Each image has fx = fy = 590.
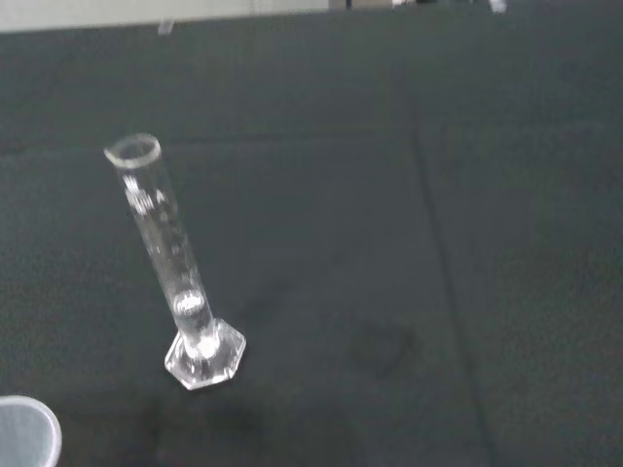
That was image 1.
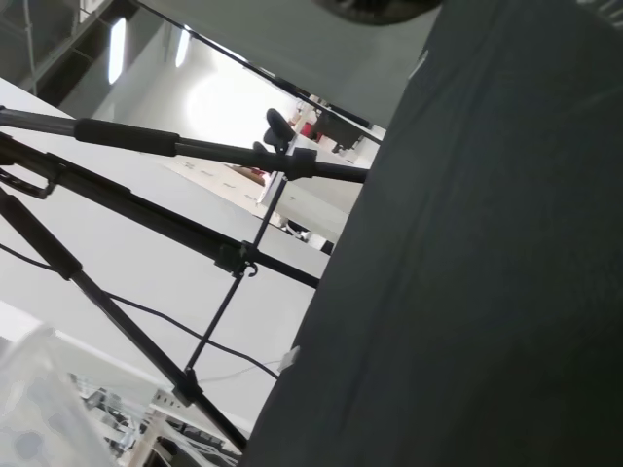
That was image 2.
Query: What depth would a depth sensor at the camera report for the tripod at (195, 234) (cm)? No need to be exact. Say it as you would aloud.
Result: eighty-two centimetres
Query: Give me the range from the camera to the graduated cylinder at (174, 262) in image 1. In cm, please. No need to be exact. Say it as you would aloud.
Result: thirty-seven centimetres
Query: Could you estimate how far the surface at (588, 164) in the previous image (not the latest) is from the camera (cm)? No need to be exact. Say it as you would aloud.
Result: sixty centimetres
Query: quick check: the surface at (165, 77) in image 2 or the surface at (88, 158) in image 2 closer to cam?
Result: the surface at (88, 158) in image 2
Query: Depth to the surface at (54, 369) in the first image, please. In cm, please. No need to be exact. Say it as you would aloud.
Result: forty-six centimetres
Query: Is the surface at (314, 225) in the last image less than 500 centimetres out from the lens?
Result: yes
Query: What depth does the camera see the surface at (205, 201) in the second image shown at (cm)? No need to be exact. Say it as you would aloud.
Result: two hundred twenty-five centimetres
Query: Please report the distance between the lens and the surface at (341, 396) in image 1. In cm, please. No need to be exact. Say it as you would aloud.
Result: forty-three centimetres
